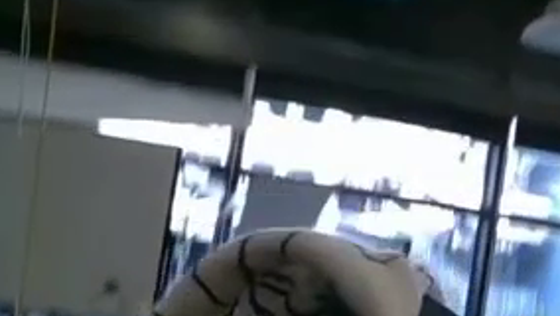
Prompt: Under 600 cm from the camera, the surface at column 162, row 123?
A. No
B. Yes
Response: B

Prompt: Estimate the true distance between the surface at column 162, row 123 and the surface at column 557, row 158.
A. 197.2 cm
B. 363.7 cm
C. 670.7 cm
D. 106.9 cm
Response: A

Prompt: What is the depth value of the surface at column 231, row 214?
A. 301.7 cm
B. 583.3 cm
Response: A

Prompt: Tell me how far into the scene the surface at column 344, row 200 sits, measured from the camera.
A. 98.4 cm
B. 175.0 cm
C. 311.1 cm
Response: C

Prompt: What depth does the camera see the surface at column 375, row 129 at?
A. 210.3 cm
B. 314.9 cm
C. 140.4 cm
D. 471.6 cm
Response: B

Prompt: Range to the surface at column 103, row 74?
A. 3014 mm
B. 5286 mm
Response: A

